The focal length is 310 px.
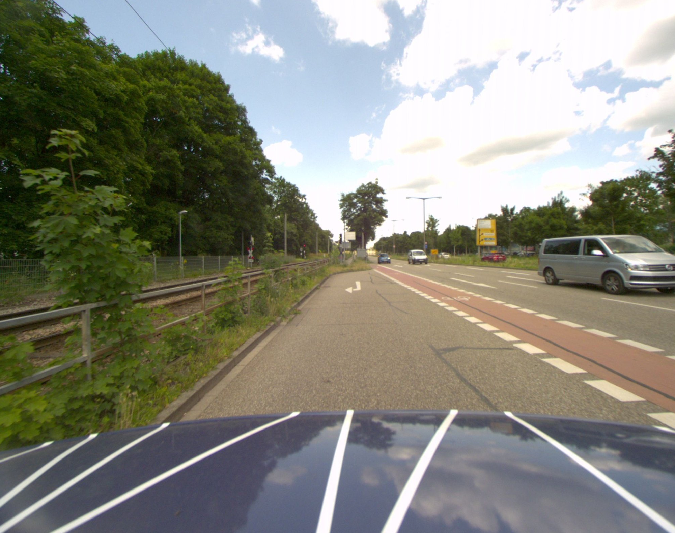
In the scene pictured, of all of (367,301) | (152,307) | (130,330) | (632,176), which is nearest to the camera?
(130,330)

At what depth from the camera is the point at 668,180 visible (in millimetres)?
29332

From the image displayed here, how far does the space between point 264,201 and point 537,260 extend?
89.5 ft

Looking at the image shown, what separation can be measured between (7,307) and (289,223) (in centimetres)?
5866

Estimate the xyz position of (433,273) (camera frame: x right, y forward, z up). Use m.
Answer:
(6.75, 21.19, -0.51)

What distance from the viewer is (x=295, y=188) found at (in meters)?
72.4

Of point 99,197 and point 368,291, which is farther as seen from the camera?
point 99,197

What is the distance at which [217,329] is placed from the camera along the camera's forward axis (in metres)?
5.52

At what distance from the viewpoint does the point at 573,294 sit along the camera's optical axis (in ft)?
33.9

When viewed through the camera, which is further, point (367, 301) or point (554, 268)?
point (554, 268)

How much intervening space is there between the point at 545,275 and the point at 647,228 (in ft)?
222

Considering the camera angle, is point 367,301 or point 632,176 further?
point 632,176

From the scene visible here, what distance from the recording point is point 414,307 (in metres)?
9.11

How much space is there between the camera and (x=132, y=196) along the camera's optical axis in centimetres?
1941

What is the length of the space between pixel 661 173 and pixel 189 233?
158 feet

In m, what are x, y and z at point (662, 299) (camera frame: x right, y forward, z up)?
(9.86, 8.90, -0.99)

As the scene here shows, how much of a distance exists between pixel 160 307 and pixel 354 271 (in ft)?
75.4

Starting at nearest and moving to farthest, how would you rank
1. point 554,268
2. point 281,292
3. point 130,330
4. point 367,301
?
point 130,330 < point 281,292 < point 367,301 < point 554,268

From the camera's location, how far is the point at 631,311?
744 centimetres

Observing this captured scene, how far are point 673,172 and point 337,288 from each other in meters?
37.5

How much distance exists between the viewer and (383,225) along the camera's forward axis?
167 feet

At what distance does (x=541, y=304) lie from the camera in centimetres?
868

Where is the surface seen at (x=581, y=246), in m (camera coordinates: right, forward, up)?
(9.81, 11.88, 0.79)
